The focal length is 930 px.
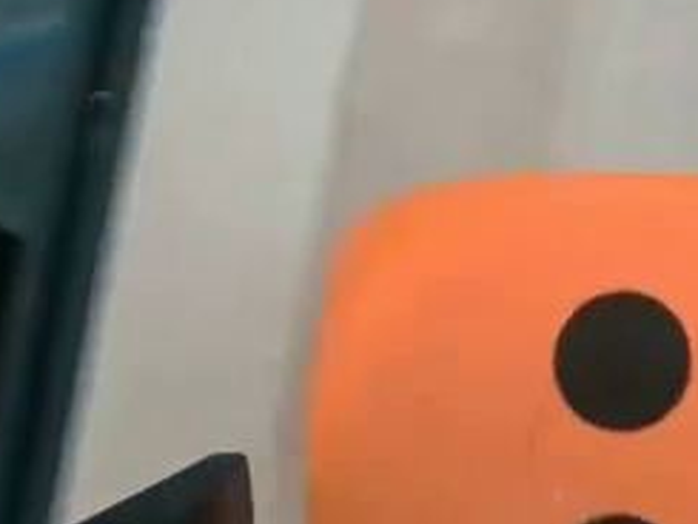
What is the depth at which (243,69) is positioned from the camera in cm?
21.4

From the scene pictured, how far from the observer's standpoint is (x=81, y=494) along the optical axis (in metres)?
0.212

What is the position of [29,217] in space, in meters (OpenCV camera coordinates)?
(-0.071, -0.009, 0.220)

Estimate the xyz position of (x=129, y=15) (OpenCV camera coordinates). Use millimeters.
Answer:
(-48, -55, 220)

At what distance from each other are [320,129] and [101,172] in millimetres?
51

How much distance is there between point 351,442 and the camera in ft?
0.369

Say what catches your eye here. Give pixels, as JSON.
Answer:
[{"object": "orange die", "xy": [608, 479]}]

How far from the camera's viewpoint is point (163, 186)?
21.5 centimetres

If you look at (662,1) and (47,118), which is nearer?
(662,1)

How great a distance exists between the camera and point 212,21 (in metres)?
0.217

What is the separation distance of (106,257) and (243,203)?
0.034 metres

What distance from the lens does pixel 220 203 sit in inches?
8.35

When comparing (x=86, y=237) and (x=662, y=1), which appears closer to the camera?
(x=662, y=1)

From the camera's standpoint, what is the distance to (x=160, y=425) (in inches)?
8.25

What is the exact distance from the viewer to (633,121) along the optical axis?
194mm

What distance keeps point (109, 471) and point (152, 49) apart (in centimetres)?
9.5
